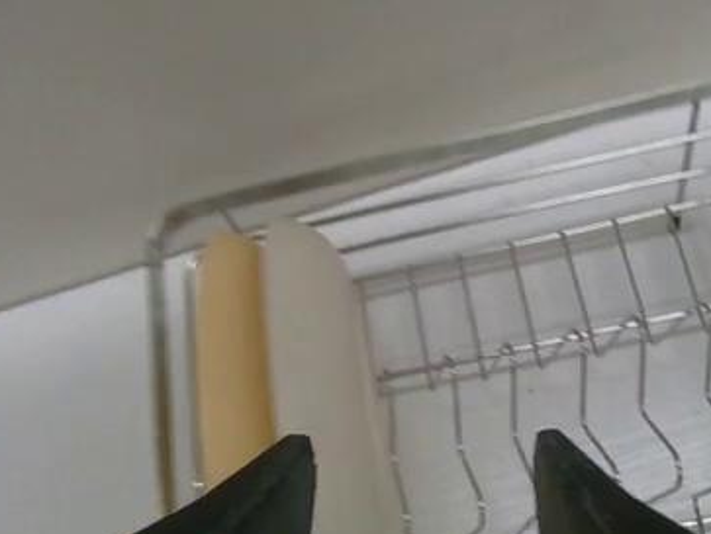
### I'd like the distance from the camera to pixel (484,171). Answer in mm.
Roughly 482 mm.

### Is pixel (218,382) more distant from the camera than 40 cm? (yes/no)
No.

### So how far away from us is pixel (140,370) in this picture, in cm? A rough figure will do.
Somewhere near 49 cm.

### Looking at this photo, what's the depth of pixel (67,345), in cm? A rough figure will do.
I'd estimate 51 cm.

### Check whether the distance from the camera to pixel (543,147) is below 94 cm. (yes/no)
Yes.

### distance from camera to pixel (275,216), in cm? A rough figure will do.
49 cm, roughly.

